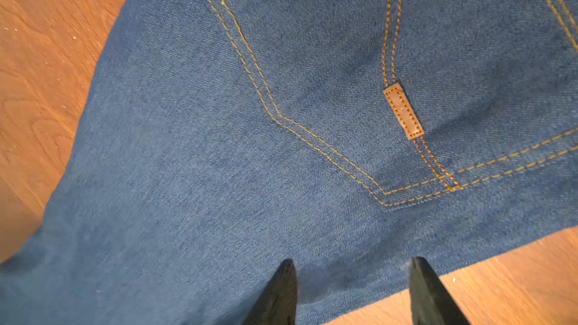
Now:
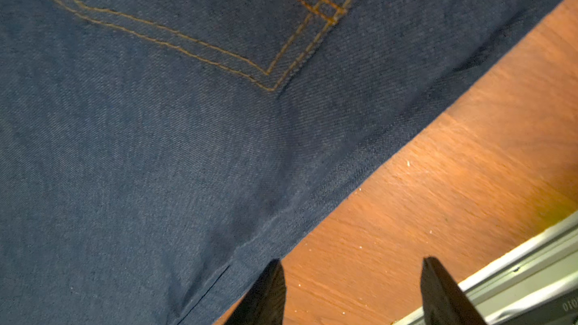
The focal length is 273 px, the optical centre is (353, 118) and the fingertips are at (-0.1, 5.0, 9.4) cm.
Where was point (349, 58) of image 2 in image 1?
[455, 213]
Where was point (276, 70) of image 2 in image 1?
[395, 196]
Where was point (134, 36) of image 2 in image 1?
[298, 138]
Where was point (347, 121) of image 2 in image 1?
[442, 249]
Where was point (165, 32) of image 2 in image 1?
[322, 144]
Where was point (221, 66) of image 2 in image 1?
[351, 175]
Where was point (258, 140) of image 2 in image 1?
[352, 229]
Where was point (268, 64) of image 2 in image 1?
[389, 189]
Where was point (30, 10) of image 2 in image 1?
[239, 103]
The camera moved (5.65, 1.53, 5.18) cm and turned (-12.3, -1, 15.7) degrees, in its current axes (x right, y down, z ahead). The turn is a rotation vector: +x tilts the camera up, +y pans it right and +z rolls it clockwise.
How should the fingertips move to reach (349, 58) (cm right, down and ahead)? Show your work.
In image 1: (455, 213)
Lens distortion: small
Without the rotation = (455, 213) rotated by (12.3, 1, -15.7) degrees = (470, 122)
Disparity in x = 470 - 349 = 121 px
Pixels from centre = 470 - 353 = 117 px
Depth = (focal length * move right - pixels from centre * move ahead) / disparity = (273 * 5.65 - 117 * 5.18) / 121 = (1542.45 - 606.06) / 121 = 936.39 / 121 = 7.7 cm
Right of the camera = (x - centre x) * depth / focal length = (349 - 353) * 7.7 / 273 = -0.1 cm
Down from the camera = (y - centre y) * depth / focal length = (58 - 118) * 7.7 / 273 = -1.7 cm
Offset = (right, down, depth) - fingertips = (-0.1, -1.7, 7.7) - (-0.1, 5.0, 9.4) = (0.0, -6.7, -1.7) cm
Between the fingers? no
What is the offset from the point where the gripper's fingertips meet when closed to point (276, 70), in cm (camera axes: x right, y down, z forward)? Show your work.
In image 1: (395, 196)
Lens distortion: small
Without the rotation = (395, 196) rotated by (12.3, 1, -15.7) degrees = (410, 122)
Disparity in x = 410 - 276 = 134 px
Pixels from centre = 410 - 353 = 57 px
Depth = (focal length * move right - pixels from centre * move ahead) / disparity = (273 * 5.65 - 57 * 5.18) / 134 = (1542.45 - 295.26) / 134 = 1247.19 / 134 = 9.3 cm
Right of the camera = (x - centre x) * depth / focal length = (276 - 353) * 9.3 / 273 = -2.6 cm
Down from the camera = (y - centre y) * depth / focal length = (70 - 118) * 9.3 / 273 = -1.6 cm
Offset = (right, down, depth) - fingertips = (-2.6, -1.6, 9.3) - (-0.1, 5.0, 9.4) = (-2.5, -6.6, -0.1) cm
Between the fingers? no
